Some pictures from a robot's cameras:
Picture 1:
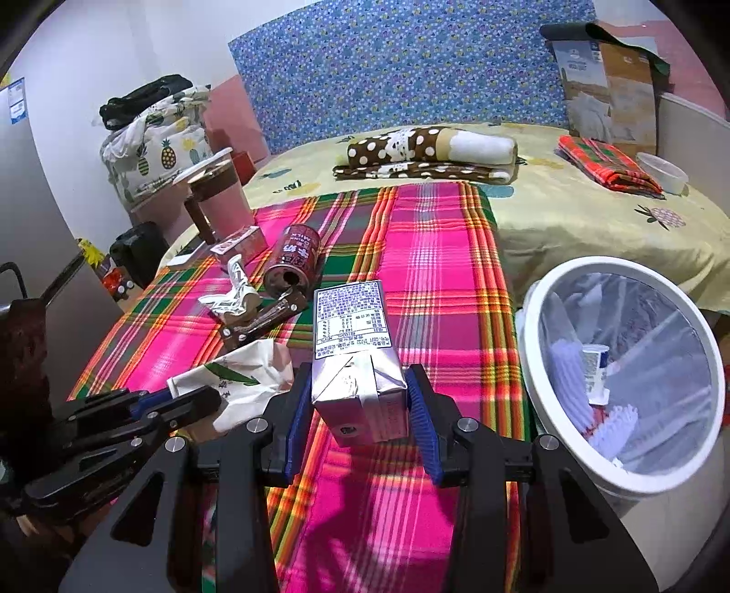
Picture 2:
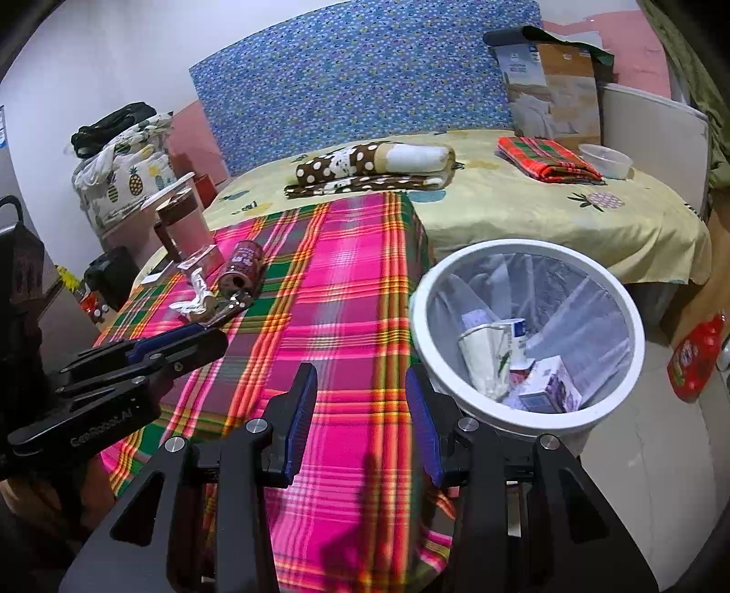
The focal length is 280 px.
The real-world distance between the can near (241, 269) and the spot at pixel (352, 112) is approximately 125 centimeters.
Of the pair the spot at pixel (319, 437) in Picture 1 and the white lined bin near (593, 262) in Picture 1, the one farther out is the white lined bin near (593, 262) in Picture 1.
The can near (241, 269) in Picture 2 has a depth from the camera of 32 centimeters.
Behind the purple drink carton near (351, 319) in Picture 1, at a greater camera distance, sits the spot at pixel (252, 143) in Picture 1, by 125 centimeters.
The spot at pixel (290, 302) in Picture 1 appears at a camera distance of 27 centimeters.
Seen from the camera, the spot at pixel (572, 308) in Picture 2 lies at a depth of 27 centimeters.
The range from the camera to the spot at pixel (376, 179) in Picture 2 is 73 centimeters.
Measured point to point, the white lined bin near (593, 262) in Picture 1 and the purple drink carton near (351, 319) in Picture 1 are 27 centimeters apart.
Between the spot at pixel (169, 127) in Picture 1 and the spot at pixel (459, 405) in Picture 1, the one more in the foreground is the spot at pixel (459, 405) in Picture 1.
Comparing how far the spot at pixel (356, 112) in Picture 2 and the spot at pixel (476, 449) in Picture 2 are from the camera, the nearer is the spot at pixel (476, 449) in Picture 2.
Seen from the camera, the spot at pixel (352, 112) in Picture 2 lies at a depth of 117 centimeters.
